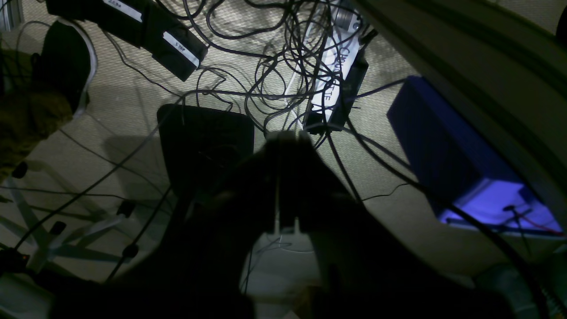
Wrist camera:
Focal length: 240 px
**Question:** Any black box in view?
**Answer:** Yes.

